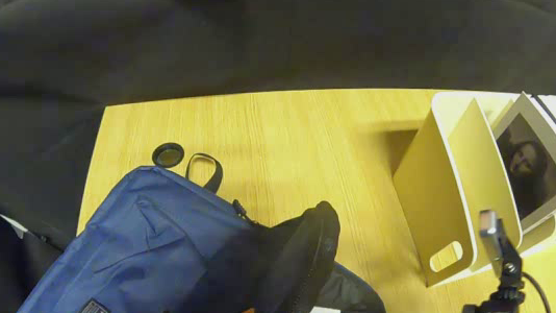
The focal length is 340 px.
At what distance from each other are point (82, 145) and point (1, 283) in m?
0.403

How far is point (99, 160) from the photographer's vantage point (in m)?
0.562

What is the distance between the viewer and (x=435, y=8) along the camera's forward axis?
0.440m

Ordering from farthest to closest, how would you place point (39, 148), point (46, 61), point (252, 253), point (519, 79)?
point (519, 79) > point (39, 148) > point (46, 61) > point (252, 253)

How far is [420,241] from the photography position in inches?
18.38

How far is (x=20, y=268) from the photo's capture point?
57.1 centimetres

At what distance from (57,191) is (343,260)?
67.1 centimetres

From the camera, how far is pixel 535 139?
36.0cm

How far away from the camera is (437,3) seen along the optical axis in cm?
42.8

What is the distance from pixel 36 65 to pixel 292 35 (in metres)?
0.414

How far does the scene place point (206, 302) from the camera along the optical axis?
0.325 m

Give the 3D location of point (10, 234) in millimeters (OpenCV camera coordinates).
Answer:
(-641, 202, 593)

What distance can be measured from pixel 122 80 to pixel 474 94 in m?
0.587

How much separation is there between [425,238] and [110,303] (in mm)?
436

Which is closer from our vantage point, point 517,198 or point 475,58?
point 517,198

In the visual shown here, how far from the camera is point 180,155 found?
0.572m

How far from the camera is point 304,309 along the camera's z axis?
133mm

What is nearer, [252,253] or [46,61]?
[252,253]

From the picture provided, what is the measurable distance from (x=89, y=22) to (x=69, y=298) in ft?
1.365

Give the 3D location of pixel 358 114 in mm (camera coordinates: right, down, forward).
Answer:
(160, -96, 644)

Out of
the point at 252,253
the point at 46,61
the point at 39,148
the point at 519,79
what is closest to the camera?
the point at 252,253

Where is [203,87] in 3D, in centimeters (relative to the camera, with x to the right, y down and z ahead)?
(-14.0, -15.1, 61.2)

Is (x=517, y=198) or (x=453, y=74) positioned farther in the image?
(x=453, y=74)
